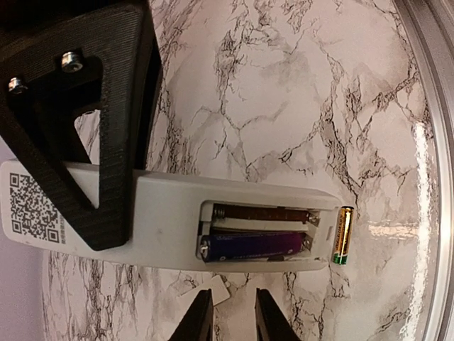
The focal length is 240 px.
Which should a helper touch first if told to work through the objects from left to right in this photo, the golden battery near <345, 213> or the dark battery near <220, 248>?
The dark battery
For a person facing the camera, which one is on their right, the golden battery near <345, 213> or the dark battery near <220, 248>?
The dark battery
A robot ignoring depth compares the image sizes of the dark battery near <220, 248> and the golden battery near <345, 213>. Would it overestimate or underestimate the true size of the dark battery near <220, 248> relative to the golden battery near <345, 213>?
Overestimate
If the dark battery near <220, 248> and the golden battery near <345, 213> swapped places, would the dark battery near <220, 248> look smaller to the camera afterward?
Yes
